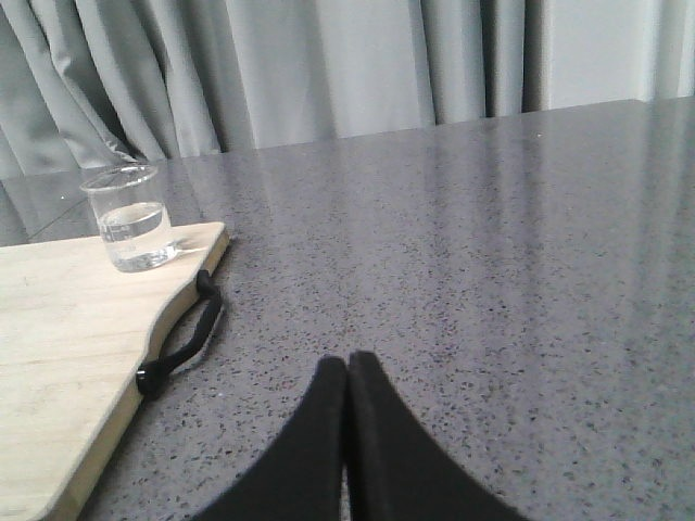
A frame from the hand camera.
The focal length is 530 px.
Between pixel (545, 357) and pixel (497, 177), the object deeper in the scene is pixel (497, 177).
The camera depth at pixel (100, 485) is 8.3 in.
Between pixel (353, 279) and pixel (447, 473), the more distant from the lens is pixel (353, 279).
Given pixel (186, 404) and pixel (421, 40), the farther one from the lens is pixel (421, 40).
